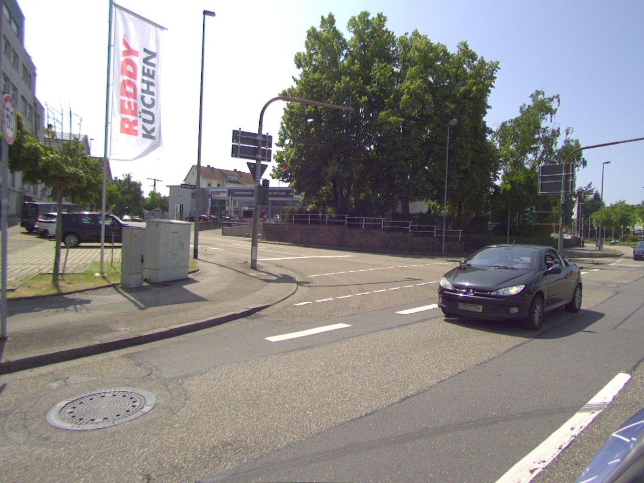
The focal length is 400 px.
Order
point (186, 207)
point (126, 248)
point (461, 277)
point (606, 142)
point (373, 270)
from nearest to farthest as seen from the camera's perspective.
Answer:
point (461, 277), point (126, 248), point (373, 270), point (606, 142), point (186, 207)

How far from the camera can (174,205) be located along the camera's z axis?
5900cm

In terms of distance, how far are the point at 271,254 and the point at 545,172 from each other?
16.4m

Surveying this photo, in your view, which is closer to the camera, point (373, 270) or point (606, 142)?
point (373, 270)

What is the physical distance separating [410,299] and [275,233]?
95.2 ft

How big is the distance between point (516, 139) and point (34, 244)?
40.8m

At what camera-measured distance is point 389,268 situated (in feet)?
55.0

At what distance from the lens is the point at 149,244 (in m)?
10.1

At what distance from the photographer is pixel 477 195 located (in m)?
42.3

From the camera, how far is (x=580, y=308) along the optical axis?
8.59 metres

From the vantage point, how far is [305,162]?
34.9m

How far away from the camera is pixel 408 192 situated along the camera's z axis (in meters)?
33.3

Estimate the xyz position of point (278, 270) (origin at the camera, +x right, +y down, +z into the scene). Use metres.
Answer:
(-1.55, 0.98, 14.16)

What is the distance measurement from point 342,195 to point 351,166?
22.8 feet

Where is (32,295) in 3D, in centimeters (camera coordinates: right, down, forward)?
(-557, 100, 746)

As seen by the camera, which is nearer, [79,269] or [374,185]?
[79,269]

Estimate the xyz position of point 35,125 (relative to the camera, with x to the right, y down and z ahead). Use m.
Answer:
(-6.09, -2.38, 8.20)

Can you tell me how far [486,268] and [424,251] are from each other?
24.6 metres

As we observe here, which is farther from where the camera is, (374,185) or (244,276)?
(374,185)

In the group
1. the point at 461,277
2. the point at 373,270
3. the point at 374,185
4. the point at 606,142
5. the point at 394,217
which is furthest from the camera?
the point at 374,185

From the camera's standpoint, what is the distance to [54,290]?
26.5ft

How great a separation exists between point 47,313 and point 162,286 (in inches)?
131

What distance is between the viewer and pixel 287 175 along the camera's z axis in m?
36.2
